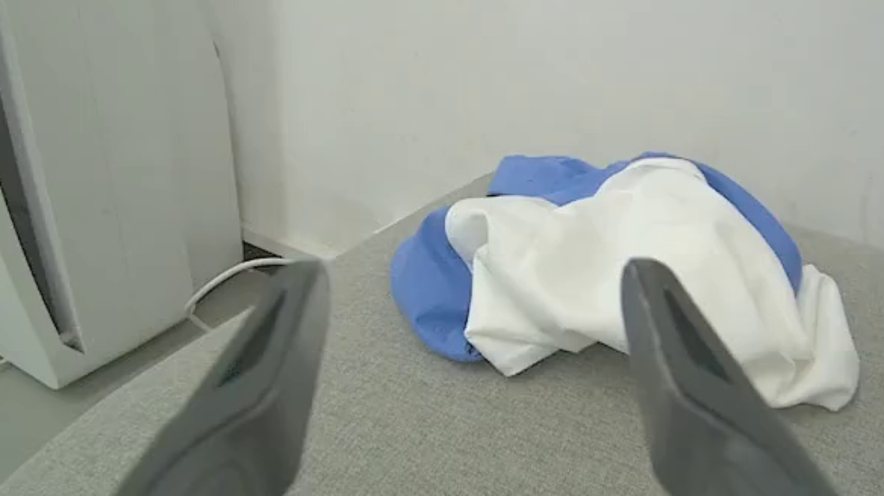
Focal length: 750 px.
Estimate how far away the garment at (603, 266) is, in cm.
36.6
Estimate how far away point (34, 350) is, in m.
0.850
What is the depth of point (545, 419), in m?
0.324
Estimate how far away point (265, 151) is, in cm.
108.2
